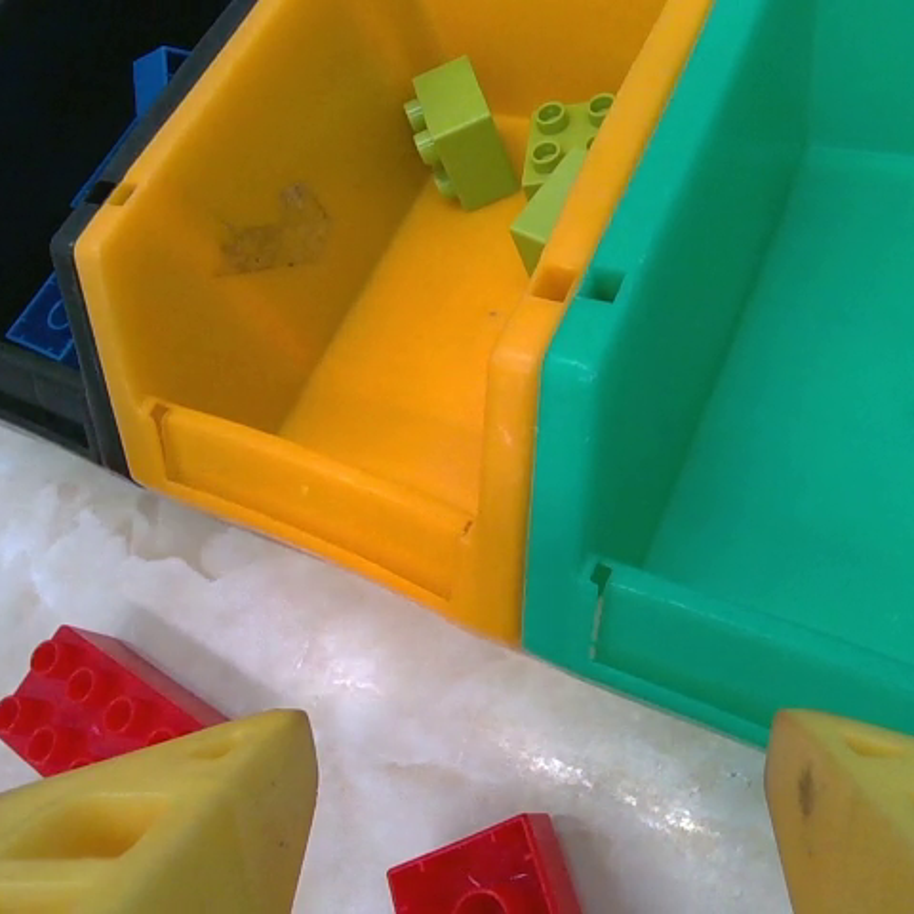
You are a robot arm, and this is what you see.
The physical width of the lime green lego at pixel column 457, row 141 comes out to 25 millimetres.
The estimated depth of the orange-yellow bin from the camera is 236 millimetres.
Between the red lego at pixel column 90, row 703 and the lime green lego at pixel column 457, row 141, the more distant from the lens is the lime green lego.
